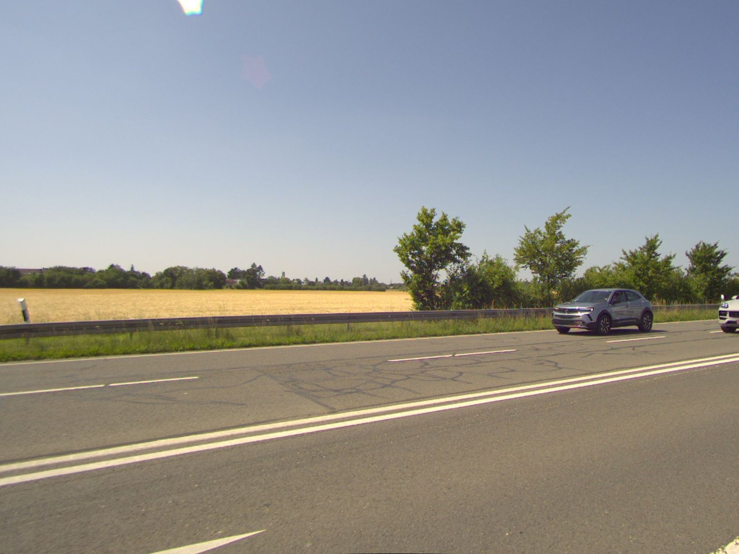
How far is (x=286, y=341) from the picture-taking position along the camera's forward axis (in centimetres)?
1254

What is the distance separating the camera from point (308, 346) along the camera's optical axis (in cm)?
1132

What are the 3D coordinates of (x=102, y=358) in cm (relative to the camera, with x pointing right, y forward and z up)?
(-544, 966, -161)

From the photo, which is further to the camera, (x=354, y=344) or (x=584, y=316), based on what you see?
(x=584, y=316)

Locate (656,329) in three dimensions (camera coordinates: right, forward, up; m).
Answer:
(9.60, 14.63, -1.70)

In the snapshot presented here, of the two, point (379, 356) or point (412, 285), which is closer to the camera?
point (379, 356)

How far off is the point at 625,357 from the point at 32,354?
12143 mm

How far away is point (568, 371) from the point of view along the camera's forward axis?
7192mm

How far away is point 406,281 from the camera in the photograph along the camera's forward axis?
73.3 feet

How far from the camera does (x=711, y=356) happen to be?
28.5ft

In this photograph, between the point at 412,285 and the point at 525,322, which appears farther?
the point at 412,285

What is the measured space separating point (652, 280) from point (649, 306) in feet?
62.3

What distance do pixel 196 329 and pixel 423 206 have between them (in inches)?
556

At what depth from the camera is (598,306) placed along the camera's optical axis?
49.5 ft

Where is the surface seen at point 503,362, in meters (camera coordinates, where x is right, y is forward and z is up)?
(2.47, 8.21, -1.51)

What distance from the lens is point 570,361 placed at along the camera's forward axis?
821cm

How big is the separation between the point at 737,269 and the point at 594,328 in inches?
1562

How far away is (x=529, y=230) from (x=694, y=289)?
18195 mm

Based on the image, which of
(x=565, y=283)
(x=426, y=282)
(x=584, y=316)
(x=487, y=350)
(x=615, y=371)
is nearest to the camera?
(x=615, y=371)

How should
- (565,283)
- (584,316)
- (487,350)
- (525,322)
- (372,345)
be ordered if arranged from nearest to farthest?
(487,350)
(372,345)
(584,316)
(525,322)
(565,283)

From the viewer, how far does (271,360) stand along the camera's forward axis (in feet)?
29.8

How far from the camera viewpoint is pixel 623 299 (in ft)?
50.0

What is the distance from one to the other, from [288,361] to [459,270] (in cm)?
1498
